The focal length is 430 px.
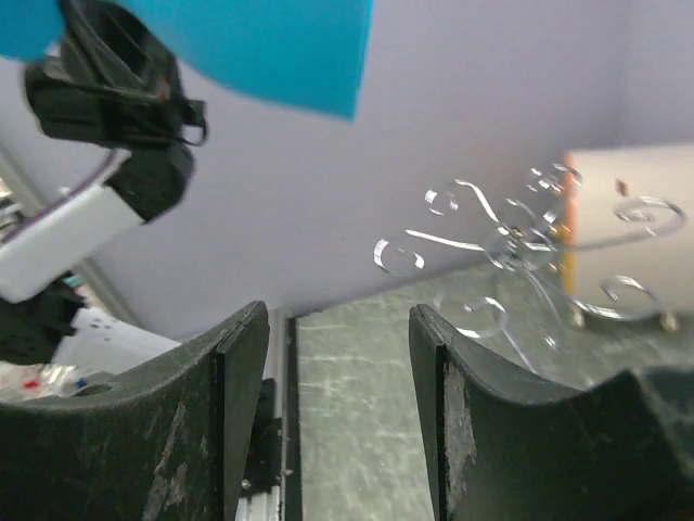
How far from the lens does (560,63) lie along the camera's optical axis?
2.310ft

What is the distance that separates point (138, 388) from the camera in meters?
0.07

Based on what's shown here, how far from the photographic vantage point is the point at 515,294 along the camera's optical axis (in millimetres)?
780

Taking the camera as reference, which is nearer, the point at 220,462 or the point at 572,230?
the point at 220,462

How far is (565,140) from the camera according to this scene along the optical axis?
0.78 m

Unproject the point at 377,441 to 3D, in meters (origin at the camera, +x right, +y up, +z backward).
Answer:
(0.033, -0.267, -0.619)

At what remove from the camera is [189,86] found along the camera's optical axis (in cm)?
64.7

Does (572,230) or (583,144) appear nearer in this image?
(572,230)

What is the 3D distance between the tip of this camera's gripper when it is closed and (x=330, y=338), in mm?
682

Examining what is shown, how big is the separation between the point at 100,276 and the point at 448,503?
2.832 ft

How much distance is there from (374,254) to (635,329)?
465mm

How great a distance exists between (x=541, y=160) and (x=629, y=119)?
0.16 m

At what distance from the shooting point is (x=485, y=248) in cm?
89.7

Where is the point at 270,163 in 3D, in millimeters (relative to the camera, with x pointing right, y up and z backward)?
(-146, 162, -734)

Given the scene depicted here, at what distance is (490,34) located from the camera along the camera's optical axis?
0.66 metres

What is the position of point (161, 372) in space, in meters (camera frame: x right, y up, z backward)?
(-0.039, -0.023, -0.084)

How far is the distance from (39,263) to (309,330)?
0.50 meters

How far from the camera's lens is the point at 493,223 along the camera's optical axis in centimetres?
86.4

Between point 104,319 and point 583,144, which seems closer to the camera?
point 104,319

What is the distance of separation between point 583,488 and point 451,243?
0.85m

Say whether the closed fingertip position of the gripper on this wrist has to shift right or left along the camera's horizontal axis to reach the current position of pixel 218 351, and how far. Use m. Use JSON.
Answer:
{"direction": "left", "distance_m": 0.028}

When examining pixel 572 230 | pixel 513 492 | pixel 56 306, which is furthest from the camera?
pixel 572 230

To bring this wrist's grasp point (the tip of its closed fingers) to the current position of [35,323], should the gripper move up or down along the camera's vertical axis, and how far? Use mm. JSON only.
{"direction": "down", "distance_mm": 50}

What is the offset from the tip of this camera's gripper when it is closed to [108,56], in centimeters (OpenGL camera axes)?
(-18.3, 16.8, -16.9)

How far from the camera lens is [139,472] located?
0.202 feet

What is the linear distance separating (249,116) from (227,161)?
0.285 ft

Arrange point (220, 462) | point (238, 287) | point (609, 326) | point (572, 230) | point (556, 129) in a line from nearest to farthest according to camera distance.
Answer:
point (220, 462)
point (572, 230)
point (609, 326)
point (556, 129)
point (238, 287)
